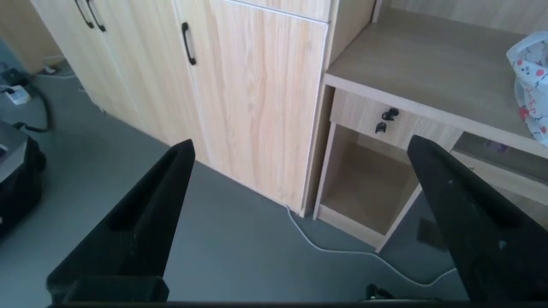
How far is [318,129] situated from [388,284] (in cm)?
57.1

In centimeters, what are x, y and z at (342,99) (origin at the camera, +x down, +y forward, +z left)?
(-13.3, 62.9, -15.0)

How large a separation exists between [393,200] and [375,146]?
8.78 inches

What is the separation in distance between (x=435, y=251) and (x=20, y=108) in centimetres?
192.3

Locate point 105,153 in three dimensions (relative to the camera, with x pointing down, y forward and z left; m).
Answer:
(-0.027, 1.222, 0.729)

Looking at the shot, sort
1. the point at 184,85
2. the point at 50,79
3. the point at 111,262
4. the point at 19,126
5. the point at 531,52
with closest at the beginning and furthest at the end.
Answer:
the point at 111,262, the point at 531,52, the point at 184,85, the point at 19,126, the point at 50,79

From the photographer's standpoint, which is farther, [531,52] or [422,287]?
[422,287]

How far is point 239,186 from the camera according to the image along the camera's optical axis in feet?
3.719

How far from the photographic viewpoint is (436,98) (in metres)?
0.551

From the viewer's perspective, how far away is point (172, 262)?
3.122 ft

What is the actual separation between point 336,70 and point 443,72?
0.230 m

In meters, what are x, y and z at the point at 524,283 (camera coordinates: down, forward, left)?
(0.031, 0.071, -0.062)

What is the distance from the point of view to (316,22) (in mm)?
536

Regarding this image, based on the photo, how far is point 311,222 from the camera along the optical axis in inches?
41.03

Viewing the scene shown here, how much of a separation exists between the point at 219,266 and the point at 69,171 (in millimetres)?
763

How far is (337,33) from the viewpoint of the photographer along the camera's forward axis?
57.1 centimetres

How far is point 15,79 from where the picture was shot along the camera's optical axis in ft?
4.711

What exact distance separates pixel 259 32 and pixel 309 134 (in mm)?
273

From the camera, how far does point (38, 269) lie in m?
0.928

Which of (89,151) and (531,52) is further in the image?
(89,151)

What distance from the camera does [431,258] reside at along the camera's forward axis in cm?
95.5

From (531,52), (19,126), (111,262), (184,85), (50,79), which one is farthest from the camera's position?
(50,79)

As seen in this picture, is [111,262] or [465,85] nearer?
[111,262]
